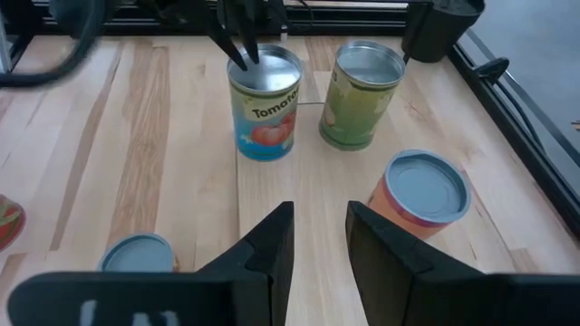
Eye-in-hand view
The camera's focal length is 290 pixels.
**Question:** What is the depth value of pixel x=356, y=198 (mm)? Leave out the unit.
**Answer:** 303

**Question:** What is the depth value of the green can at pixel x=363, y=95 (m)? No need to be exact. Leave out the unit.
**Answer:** 0.27

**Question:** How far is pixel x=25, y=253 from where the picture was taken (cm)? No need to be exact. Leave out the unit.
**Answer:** 28

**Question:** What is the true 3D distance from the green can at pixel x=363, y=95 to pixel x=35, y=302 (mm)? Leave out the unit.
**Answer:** 271

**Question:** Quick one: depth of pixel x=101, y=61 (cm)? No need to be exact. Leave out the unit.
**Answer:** 46

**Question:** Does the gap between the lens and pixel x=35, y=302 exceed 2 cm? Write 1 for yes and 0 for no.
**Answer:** 1

